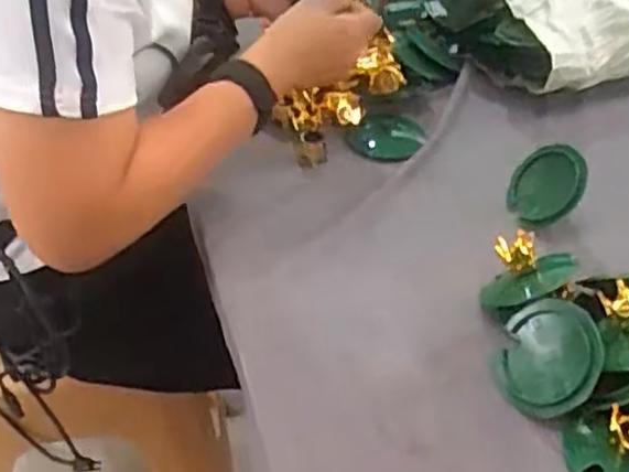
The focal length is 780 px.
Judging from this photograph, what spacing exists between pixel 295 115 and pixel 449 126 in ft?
0.521

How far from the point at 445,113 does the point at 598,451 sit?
42.5 cm

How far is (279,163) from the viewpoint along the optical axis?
0.734m

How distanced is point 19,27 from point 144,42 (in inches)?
4.78

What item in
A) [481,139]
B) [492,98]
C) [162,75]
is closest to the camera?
[162,75]

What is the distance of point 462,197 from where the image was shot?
2.247 feet

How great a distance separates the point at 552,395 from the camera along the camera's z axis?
49.7 centimetres

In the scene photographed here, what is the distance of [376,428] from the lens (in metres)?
0.518

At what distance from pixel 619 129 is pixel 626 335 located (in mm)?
347

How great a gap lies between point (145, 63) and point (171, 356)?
280 mm

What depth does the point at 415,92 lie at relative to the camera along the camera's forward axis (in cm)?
82.1

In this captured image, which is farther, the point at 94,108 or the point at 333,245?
the point at 333,245

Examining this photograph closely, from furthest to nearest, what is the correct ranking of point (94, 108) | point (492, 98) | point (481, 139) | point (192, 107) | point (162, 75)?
1. point (492, 98)
2. point (481, 139)
3. point (162, 75)
4. point (192, 107)
5. point (94, 108)

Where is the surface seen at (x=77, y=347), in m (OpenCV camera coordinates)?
(-0.227, 0.107, 0.748)

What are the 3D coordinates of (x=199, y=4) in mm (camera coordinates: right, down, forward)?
(-127, -256, 867)

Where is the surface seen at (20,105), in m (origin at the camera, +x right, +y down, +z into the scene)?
(-0.201, -0.089, 0.534)

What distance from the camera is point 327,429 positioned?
0.520 m

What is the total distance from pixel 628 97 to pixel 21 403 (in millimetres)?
714

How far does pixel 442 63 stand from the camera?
2.866 feet

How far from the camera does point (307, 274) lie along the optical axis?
0.622 metres

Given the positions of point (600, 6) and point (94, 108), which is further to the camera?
point (600, 6)

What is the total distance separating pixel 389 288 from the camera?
0.612m

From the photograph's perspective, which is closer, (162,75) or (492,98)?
(162,75)
